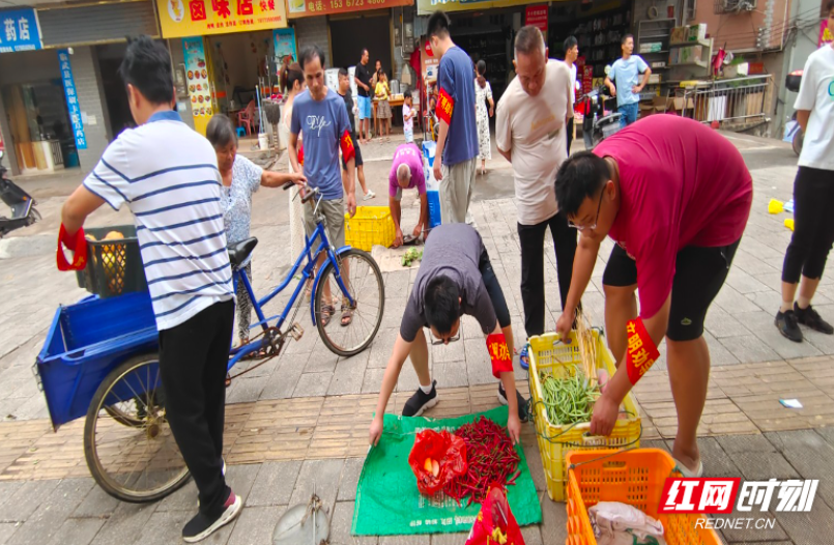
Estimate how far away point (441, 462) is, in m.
2.695
